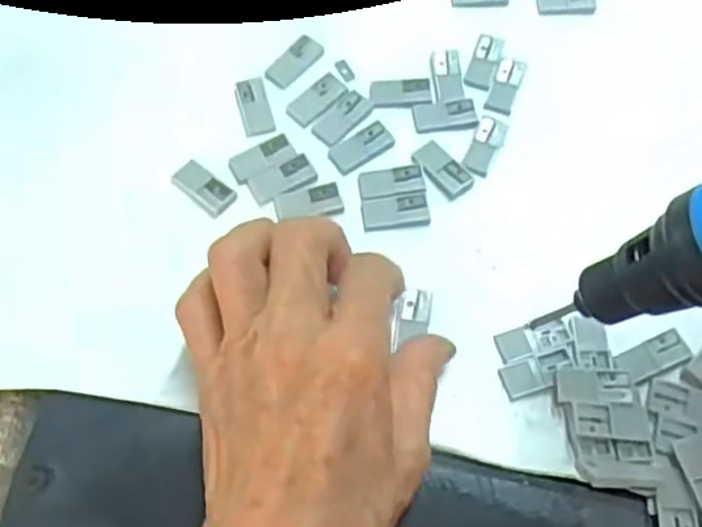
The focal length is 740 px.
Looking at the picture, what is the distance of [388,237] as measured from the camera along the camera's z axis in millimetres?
304

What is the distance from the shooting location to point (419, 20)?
0.36 metres

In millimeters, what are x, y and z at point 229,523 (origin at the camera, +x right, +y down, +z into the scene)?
(-34, 73, 207)

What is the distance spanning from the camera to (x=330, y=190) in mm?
310

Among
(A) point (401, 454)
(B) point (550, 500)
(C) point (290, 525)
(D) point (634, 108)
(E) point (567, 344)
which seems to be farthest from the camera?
(D) point (634, 108)

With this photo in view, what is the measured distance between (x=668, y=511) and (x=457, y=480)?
0.244 feet

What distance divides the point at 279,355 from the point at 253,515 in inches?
1.76

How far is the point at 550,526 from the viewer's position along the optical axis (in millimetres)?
247

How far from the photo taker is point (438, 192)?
0.31 m

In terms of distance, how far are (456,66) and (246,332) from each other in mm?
180

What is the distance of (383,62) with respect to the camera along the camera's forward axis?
0.34 metres

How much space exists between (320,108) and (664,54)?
15.7 centimetres

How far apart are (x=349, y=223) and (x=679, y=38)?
0.17 meters

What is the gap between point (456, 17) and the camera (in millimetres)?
358

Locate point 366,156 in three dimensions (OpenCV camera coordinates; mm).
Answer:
(7, -46, 320)

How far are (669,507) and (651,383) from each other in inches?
1.77

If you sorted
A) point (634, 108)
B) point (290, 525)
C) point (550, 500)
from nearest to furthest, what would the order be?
point (290, 525) → point (550, 500) → point (634, 108)

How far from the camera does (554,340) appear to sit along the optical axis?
285 mm

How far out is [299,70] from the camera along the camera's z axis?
34.0cm

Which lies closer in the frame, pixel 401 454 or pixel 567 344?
pixel 401 454

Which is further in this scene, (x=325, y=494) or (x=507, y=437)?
(x=507, y=437)

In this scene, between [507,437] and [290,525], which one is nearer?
[290,525]

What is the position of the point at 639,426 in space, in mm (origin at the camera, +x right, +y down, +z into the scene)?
(106, 60, 270)
